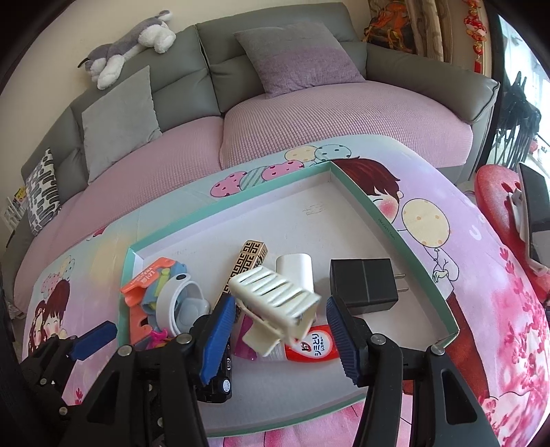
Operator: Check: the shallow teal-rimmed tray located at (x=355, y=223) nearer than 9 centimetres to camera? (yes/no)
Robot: no
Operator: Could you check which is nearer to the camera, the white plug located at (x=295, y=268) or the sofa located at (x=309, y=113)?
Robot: white plug
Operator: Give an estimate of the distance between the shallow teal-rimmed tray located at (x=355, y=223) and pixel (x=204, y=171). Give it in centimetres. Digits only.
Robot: 34.5
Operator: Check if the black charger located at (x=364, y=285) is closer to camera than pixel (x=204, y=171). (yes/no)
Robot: yes
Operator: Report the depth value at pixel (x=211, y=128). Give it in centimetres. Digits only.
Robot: 61.1
